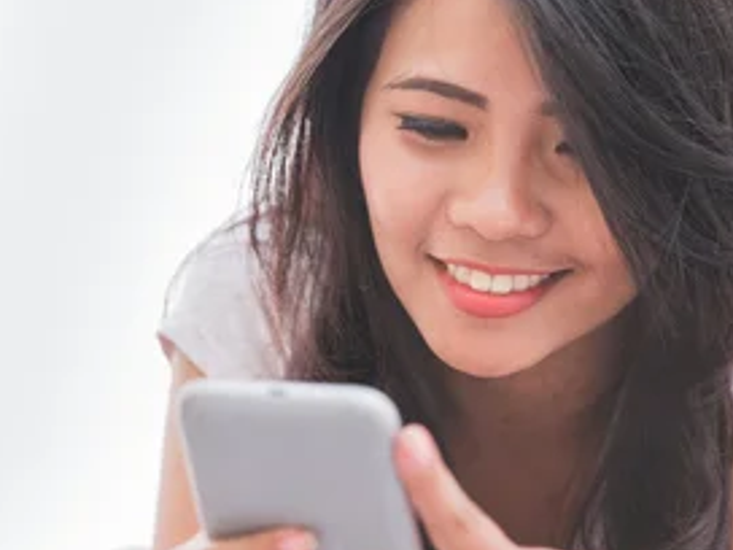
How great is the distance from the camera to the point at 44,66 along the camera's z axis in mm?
2873

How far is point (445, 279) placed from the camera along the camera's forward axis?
1.27 metres

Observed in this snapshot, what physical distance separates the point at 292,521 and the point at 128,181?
2.13 meters

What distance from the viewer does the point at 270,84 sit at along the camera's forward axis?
3.25m

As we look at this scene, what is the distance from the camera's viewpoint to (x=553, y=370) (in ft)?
4.96

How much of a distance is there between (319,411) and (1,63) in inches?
80.1

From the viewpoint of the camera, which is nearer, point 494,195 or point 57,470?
point 494,195

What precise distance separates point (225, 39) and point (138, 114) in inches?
8.7

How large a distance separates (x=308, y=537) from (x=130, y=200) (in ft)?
7.06

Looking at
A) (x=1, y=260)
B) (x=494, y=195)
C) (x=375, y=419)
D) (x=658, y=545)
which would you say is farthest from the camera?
(x=1, y=260)

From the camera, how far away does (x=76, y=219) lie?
2.97 metres

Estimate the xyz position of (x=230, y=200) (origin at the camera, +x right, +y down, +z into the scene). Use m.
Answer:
(-0.22, -0.12, 3.19)

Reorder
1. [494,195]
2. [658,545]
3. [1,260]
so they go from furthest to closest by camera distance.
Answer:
[1,260] → [658,545] → [494,195]

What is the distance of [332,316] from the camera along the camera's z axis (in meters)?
1.45

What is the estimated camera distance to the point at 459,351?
127cm

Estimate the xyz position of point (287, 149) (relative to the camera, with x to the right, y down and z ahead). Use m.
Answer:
(-0.06, -0.09, 1.40)

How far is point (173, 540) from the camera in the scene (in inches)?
55.7

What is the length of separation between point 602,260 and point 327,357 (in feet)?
0.94

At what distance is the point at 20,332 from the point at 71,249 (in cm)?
15

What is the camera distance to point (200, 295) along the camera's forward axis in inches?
59.6

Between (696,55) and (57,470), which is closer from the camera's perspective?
(696,55)

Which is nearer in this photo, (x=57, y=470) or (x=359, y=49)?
(x=359, y=49)

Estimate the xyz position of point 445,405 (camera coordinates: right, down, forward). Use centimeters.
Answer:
(6, 10, 153)
